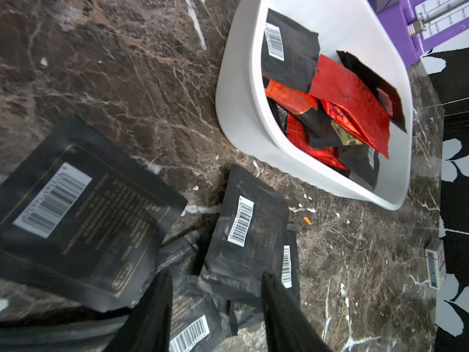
[request] A gripper starting at the camera moves straight at a fixed speed. Which of the barcode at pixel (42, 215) or the red-orange foil sachet at pixel (337, 87) takes more time to reach?
[reply] The red-orange foil sachet.
[request] If the barcode and the red-orange foil sachet at pixel (337, 87) traded places in a tray, with the barcode moving to where the red-orange foil sachet at pixel (337, 87) is, which way in the image would the barcode move, right or left?
[reply] Right.
[request] With the camera turned upside down around its lens axis, which side of the barcode would the red-orange foil sachet at pixel (337, 87) be on, right or left?
[reply] Left.
[request] Of the red-orange foil sachet at pixel (337, 87) and the barcode, is the barcode the one that isn't nearer the camera?
[reply] No.
